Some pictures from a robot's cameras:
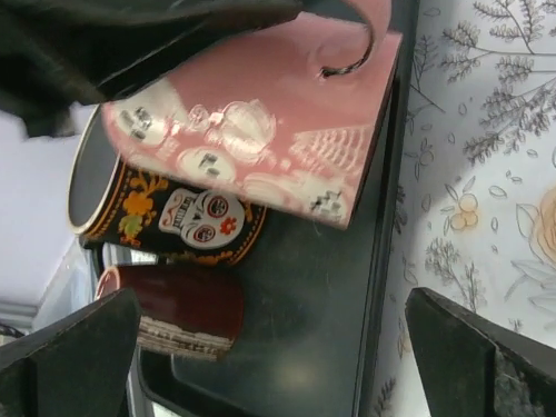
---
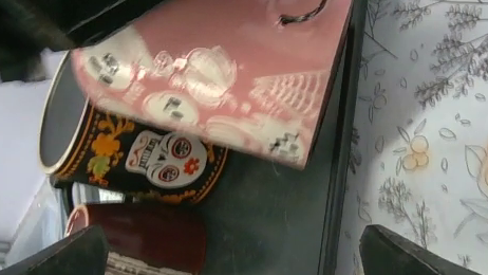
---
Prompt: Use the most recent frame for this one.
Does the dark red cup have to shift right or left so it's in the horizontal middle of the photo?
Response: right

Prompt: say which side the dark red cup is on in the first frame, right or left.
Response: left

